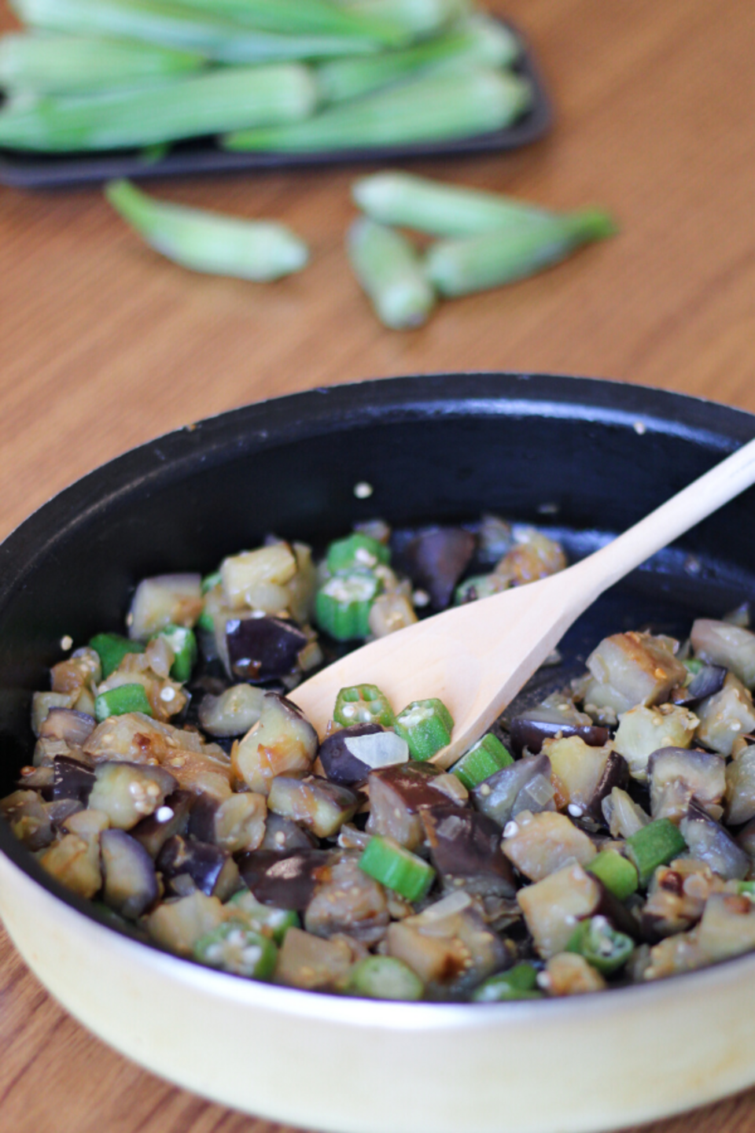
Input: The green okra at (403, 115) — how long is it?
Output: about 114 mm
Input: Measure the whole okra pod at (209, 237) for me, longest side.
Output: about 71 mm
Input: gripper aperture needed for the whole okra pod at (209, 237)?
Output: about 20 mm
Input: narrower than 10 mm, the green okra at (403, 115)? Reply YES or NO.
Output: NO
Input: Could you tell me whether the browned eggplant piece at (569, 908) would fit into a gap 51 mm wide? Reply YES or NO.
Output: YES
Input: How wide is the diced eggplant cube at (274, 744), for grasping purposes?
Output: about 22 mm
